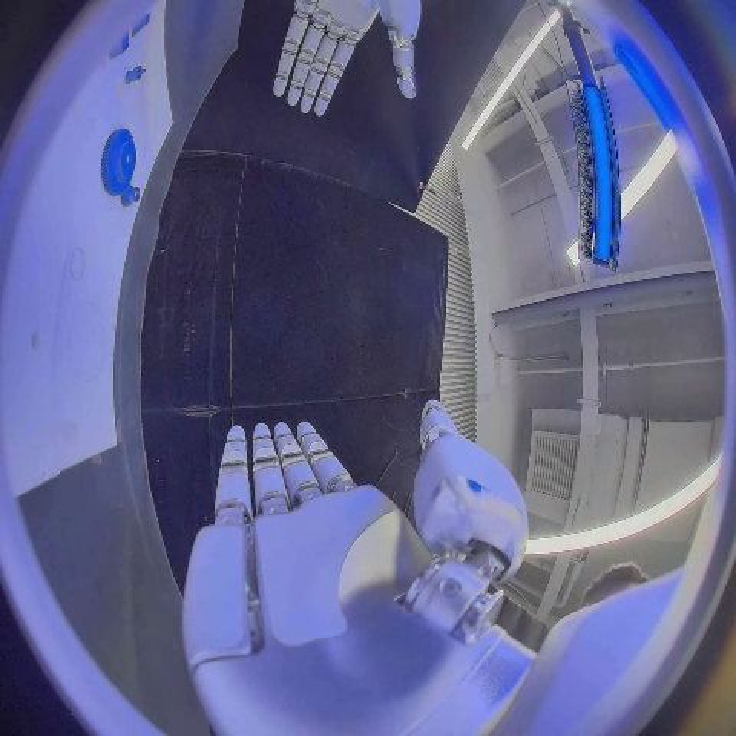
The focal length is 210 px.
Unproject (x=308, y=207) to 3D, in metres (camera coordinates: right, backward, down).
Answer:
(-0.213, -0.743, -0.526)

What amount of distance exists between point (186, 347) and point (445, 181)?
1.837m

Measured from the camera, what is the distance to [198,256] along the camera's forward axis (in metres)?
0.550

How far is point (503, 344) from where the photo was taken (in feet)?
5.002

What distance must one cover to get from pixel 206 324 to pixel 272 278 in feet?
0.884

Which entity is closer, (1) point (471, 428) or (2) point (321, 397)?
(2) point (321, 397)

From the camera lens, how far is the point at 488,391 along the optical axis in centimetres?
143.7

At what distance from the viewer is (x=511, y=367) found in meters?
1.616

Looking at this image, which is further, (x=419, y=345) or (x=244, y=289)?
(x=419, y=345)

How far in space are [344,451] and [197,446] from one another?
1.854 ft

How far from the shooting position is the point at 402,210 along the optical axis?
0.998m

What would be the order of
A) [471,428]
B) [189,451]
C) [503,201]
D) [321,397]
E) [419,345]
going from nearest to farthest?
[189,451]
[321,397]
[419,345]
[471,428]
[503,201]

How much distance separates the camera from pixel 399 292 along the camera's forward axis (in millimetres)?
988

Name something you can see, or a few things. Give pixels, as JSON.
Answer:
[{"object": "gear", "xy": [118, 161]}]

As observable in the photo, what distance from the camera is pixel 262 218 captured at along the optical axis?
0.659 meters

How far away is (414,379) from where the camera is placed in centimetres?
104.2

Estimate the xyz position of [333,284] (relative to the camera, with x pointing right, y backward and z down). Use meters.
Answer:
(-0.111, -0.815, -0.271)

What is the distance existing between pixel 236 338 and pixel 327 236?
0.480 metres
